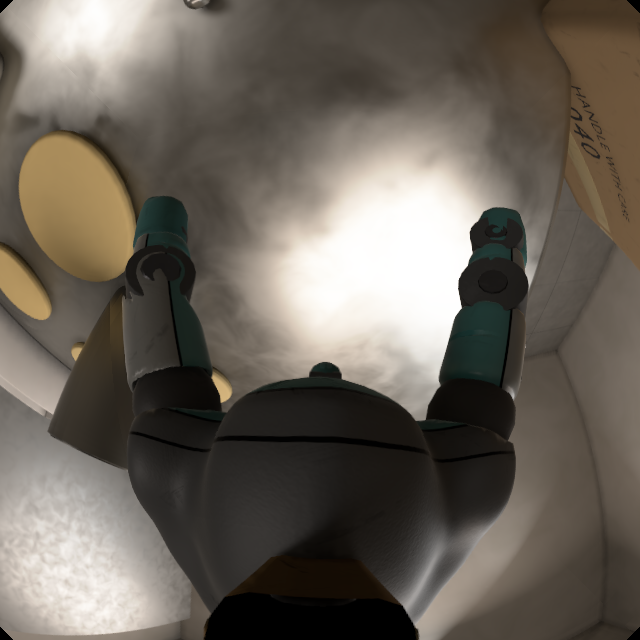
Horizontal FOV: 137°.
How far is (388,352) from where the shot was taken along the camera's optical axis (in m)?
0.323

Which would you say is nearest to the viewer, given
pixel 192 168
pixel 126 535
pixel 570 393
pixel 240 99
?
pixel 240 99

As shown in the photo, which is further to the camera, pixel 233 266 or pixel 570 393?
pixel 570 393

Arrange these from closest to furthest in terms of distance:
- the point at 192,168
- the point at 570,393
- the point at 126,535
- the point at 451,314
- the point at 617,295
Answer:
the point at 192,168
the point at 451,314
the point at 126,535
the point at 617,295
the point at 570,393

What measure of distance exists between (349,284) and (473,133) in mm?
165

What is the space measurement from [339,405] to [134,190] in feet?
0.771

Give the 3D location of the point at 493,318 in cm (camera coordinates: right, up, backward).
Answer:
(4.6, 0.0, -6.1)

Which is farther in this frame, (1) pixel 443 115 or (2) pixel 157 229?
(1) pixel 443 115

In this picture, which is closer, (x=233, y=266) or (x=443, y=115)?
(x=443, y=115)

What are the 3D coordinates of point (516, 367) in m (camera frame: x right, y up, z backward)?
(0.048, -0.012, -0.053)

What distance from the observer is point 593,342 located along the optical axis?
1175 mm

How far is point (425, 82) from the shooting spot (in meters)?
0.108

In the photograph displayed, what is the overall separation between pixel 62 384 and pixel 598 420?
2.752 m

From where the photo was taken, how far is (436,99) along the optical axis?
0.115m

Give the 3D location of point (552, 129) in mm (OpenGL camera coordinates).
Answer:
(172, 141, -106)

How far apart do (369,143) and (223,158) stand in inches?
3.90

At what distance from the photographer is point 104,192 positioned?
149 mm

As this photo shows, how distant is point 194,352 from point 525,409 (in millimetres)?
2221

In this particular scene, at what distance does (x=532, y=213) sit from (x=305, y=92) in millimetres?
200

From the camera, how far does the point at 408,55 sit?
0.313 feet

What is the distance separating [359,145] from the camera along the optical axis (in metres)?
0.147

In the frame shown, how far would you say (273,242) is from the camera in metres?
0.209

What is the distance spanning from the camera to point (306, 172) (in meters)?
0.163
